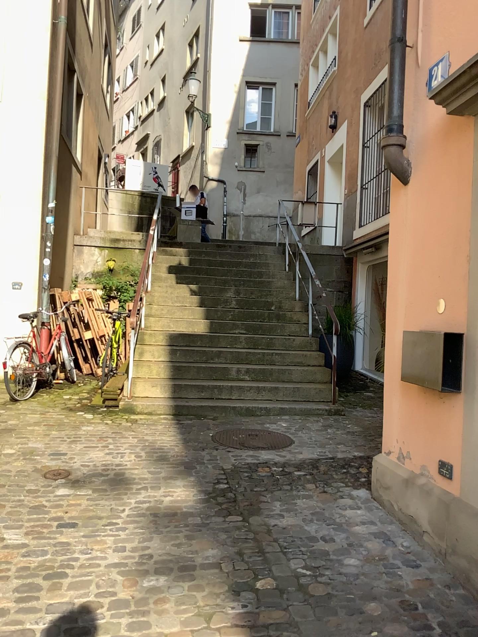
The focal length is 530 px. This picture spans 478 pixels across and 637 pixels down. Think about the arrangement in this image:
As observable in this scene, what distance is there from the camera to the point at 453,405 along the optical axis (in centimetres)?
258

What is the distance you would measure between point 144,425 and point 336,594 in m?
2.85

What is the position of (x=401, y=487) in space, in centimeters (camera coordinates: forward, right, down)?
(297, 91, 96)

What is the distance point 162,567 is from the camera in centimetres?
244

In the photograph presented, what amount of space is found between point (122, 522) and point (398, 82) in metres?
3.06

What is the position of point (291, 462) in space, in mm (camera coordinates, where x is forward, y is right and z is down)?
(3941, 382, 1091)

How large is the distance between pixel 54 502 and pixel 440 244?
8.60 feet

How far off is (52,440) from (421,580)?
3.05 metres

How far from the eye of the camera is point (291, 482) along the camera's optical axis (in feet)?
11.6

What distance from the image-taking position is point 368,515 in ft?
10.1

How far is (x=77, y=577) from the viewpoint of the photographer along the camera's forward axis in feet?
7.67

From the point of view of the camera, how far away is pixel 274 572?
7.96 ft

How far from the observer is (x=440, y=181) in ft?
9.12

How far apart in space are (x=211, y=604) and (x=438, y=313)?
1.78 m

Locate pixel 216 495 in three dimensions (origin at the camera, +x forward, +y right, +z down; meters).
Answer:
(3.30, -0.15, 1.12)

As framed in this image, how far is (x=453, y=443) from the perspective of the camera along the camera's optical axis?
2574 millimetres

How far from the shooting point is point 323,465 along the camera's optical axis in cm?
388
